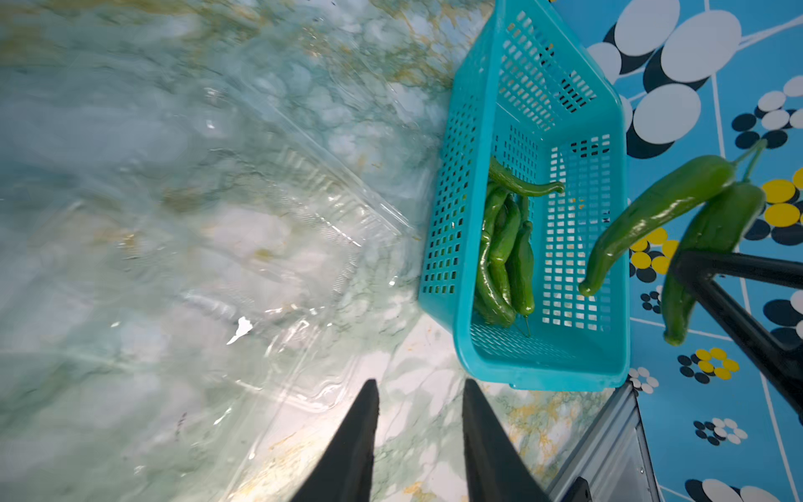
Query: If you read the image row by row starting at the top edge, which of the green pepper at <520, 264> or the slender pepper at <701, 178> comes up first?
Result: the slender pepper
Query: Is the slender pepper at <701, 178> farther from the left or right edge of the photo?
Result: left
Query: Using a camera frame where z increases straight out from the lens, is the z value of the green pepper at <520, 264> smaller than that of the slender pepper at <701, 178>?
Result: no
Query: Under the rule 'ignore the slender pepper at <701, 178> unless it is the nearer of it and the green pepper at <520, 264> to the lens', is the slender pepper at <701, 178> ignored?
Result: no
Query: To push the green pepper at <520, 264> closer to the slender pepper at <701, 178>, which way in the camera image should the gripper shove it, left or right?
Result: right
